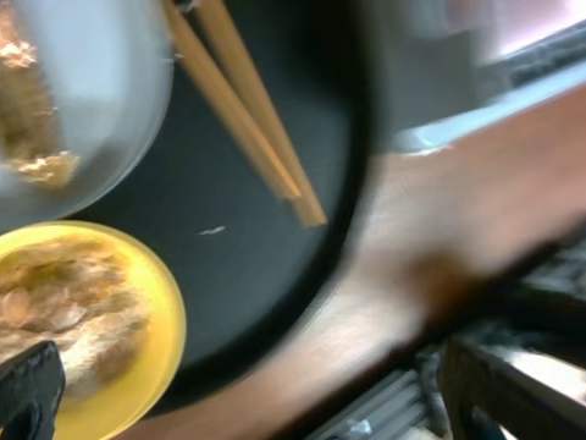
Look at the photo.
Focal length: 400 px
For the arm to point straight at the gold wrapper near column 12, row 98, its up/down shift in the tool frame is 3.9 cm up.
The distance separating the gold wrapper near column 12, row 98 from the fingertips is 19.3 cm.
